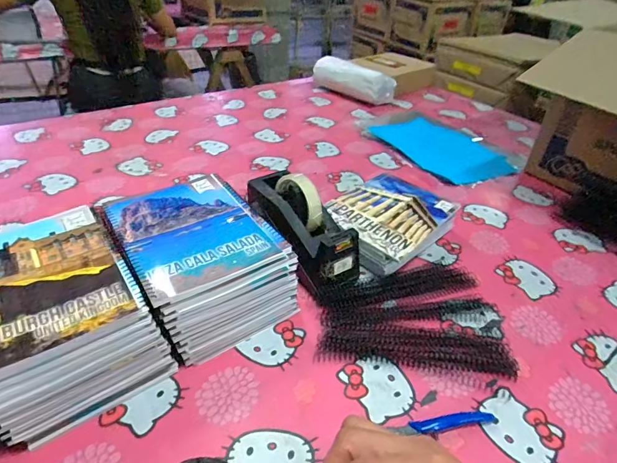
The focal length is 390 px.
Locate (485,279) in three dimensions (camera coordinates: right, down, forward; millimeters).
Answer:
(263, 71, 581)

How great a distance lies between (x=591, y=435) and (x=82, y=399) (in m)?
0.525

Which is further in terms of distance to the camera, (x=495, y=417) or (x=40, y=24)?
(x=40, y=24)

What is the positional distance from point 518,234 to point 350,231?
34.3 cm

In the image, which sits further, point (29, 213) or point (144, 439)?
point (29, 213)

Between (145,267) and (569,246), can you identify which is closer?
(145,267)

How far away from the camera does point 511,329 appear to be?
0.520 metres

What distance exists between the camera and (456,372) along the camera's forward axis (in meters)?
0.460

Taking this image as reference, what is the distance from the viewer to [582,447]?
0.405 metres

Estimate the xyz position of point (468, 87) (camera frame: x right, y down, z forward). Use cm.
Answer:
(90.7, -81.7, 222.1)

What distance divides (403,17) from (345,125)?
1790 millimetres

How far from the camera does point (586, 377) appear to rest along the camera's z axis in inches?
18.39

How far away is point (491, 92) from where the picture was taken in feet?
6.723

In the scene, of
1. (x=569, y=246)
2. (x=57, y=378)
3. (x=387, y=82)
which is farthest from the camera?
(x=387, y=82)

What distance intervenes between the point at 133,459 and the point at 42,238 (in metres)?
0.252

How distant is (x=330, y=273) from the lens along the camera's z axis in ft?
1.716

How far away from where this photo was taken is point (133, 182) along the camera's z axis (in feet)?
2.472

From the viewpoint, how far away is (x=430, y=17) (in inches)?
88.42

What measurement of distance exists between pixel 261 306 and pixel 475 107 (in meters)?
1.030

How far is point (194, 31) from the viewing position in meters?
1.866

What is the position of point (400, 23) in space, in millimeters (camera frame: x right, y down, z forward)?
(573, -1292, 2427)

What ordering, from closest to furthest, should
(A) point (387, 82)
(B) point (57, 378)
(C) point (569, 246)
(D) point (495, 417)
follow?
(B) point (57, 378)
(D) point (495, 417)
(C) point (569, 246)
(A) point (387, 82)

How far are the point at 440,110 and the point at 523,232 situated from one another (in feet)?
2.071
